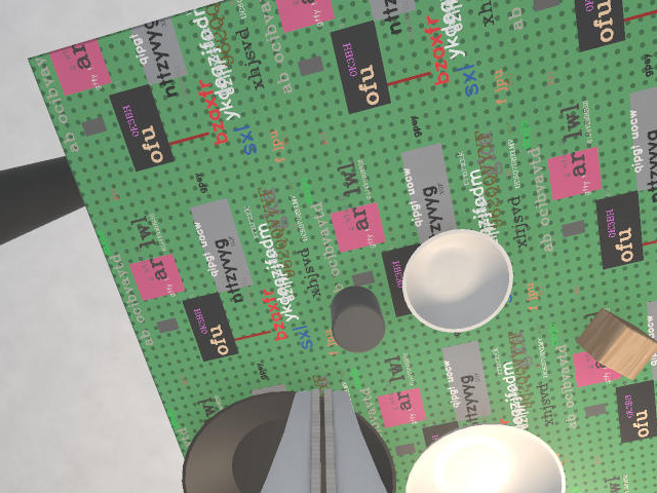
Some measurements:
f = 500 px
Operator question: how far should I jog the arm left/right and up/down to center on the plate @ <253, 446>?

6 cm to the left, then 25 cm down

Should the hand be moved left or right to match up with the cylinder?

right

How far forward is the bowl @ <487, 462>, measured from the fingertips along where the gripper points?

roughly 29 cm

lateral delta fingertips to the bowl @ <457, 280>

11 cm to the right

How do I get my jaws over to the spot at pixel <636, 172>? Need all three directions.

24 cm to the right, then 0 cm up, then 30 cm forward

